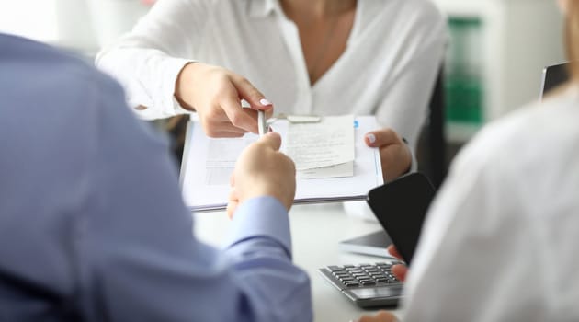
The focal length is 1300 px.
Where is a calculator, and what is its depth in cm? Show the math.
Position in the image: (366, 283)
Edge pixels: (318, 270), (401, 291)
Size in pixels = sqrt((401 - 318)^2 + (291 - 270)^2) = 86 px
Real size: about 9.2 cm
Depth = focal length * real size / size in pixels = 1300 * 9.2 / 86 = 139.1 cm
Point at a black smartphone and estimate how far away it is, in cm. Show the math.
Position in the image: (403, 210)
Edge pixels: (404, 175), (406, 263)
Size in pixels = sqrt((406 - 404)^2 + (263 - 175)^2) = 88 px
Real size: about 9.2 cm
Depth = focal length * real size / size in pixels = 1300 * 9.2 / 88 = 135.9 cm
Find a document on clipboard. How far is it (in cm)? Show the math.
Position in the image: (310, 173)
Edge pixels: (181, 169), (378, 155)
Size in pixels = sqrt((378 - 181)^2 + (169 - 155)^2) = 197 px
Real size: about 22.7 cm
Depth = focal length * real size / size in pixels = 1300 * 22.7 / 197 = 149.8 cm
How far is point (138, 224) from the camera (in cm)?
100.5
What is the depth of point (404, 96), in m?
1.912
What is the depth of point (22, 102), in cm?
99.6
